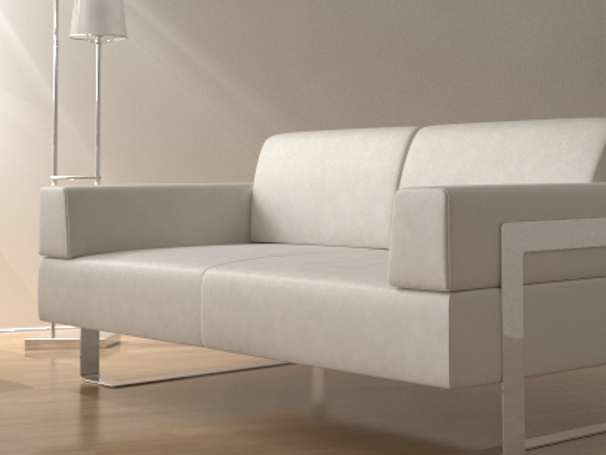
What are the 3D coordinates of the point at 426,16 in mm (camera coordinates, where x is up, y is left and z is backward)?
(928, -540, -5641)

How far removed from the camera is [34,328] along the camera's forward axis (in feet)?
17.6

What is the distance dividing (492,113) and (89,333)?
2.37 meters

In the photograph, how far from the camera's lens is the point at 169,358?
446 centimetres

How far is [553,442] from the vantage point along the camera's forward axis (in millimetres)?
2902

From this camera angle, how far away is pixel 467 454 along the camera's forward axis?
9.23 ft

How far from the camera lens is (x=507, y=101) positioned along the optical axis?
5728 mm

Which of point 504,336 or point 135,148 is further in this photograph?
point 135,148

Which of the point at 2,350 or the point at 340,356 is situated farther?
the point at 2,350

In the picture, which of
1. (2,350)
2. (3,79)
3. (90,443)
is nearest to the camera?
(90,443)

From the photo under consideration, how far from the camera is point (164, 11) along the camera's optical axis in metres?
5.42

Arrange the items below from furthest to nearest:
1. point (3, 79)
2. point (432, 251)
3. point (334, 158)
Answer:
point (3, 79) > point (334, 158) > point (432, 251)

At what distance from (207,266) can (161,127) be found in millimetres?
2257

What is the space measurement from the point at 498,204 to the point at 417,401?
1.04 m

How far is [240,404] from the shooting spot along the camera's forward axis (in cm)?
355

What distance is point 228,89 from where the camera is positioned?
548cm

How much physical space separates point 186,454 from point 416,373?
24.2 inches

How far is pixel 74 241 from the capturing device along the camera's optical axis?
12.5 feet

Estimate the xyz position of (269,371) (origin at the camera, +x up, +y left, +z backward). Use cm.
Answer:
(-44, 9, -410)

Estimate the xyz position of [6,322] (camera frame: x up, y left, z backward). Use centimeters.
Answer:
(-36, 115, -535)

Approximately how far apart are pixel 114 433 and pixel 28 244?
228cm

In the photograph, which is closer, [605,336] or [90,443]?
[605,336]

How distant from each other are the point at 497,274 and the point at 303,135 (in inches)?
60.9
